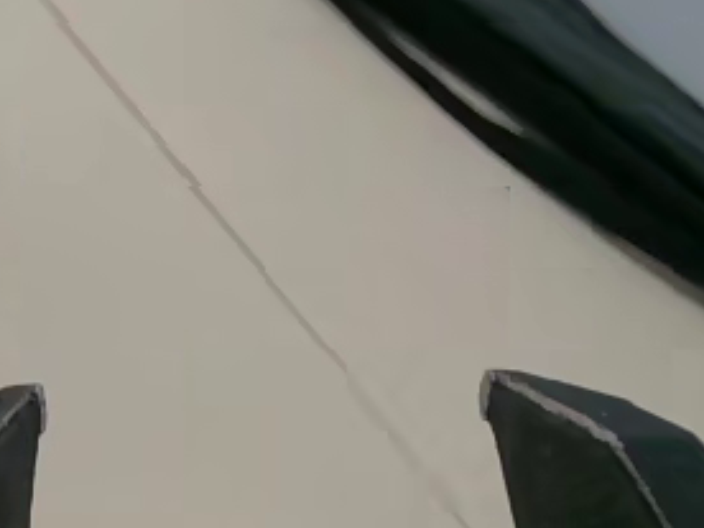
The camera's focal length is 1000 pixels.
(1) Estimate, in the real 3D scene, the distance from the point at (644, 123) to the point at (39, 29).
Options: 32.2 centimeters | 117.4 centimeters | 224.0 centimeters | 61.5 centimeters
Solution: 32.2 centimeters
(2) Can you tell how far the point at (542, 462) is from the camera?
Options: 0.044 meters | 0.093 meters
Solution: 0.093 meters
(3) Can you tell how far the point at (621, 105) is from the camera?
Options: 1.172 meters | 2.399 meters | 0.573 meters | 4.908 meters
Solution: 0.573 meters
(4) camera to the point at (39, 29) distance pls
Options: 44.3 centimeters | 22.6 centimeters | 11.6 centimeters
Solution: 44.3 centimeters
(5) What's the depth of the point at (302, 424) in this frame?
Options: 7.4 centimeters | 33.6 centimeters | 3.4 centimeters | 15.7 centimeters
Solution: 33.6 centimeters
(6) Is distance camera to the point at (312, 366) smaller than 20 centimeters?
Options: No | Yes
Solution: No
